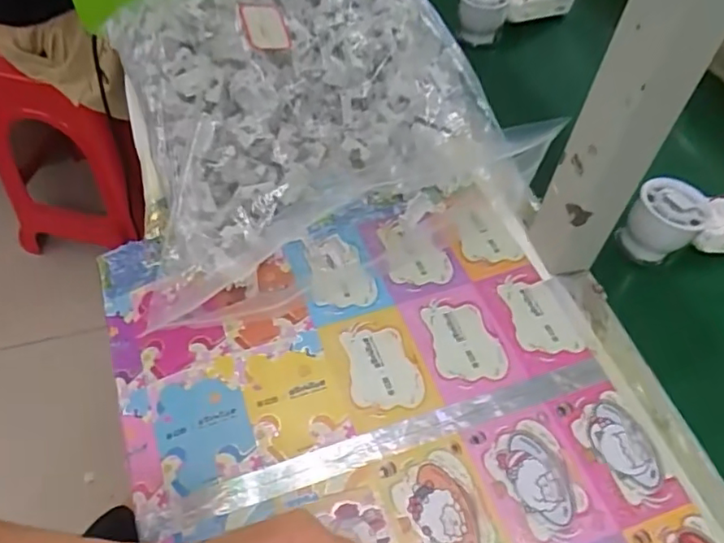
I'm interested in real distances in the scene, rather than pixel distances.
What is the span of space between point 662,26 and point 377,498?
1.046 ft

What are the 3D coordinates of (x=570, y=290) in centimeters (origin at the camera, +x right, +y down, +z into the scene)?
(16.7, 1.6, 48.3)

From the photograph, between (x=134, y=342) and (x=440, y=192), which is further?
(x=440, y=192)

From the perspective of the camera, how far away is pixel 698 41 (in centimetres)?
33.9

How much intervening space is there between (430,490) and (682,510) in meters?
0.158

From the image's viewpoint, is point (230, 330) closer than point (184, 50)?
Yes

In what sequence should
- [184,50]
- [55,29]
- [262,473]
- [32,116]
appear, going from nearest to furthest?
[262,473], [184,50], [55,29], [32,116]

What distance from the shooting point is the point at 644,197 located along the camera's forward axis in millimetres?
502

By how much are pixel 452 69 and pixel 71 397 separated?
108.5cm

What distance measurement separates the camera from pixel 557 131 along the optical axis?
0.461 m

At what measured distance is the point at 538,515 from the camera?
1.203ft

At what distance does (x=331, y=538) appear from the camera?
0.932ft

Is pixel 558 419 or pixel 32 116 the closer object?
pixel 558 419

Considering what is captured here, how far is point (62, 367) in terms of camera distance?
1.229 metres

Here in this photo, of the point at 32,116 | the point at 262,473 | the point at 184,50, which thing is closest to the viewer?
the point at 262,473

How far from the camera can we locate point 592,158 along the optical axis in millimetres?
410

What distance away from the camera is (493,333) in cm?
44.6

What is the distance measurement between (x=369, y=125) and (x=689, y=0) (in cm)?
27.2

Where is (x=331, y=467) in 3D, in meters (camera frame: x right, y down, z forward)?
(-0.021, 0.130, 0.380)

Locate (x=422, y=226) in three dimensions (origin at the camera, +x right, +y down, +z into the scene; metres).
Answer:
(0.051, -0.037, 0.501)

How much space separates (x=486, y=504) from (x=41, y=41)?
1092 millimetres

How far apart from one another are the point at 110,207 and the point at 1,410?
491 millimetres

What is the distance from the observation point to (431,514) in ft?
1.197
